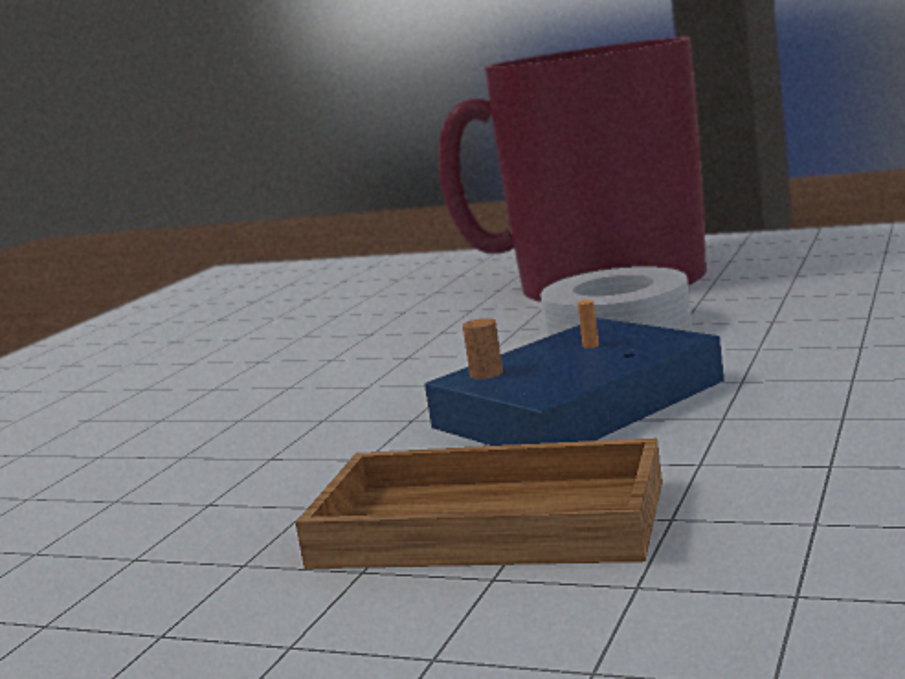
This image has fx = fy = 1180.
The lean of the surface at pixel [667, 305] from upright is 0 degrees.
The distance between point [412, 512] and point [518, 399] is 56 mm.
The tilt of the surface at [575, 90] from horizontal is 90 degrees.
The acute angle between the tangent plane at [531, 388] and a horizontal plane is 0 degrees.
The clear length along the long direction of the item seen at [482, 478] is 80 mm.
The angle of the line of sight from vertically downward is 75 degrees.
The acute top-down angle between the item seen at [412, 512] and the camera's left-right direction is 15 degrees.
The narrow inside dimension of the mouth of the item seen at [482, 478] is 40 mm.
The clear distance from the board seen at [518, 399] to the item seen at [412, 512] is 18 mm.
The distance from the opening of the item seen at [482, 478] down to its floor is 10 mm.
